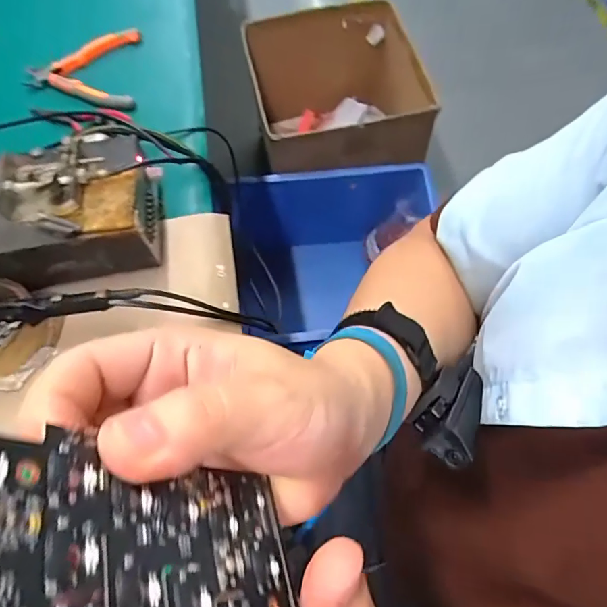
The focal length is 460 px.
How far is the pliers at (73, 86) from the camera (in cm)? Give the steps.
Edges: (27, 82), (141, 33)
Real size across the line of sight ≈ 15.6 cm
Apparent size = √((141 − 27)² + (82 − 33)²) = 124 px
Depth = focal length × real size / apparent size = 460 × 15.6 / 124 = 57.9 cm
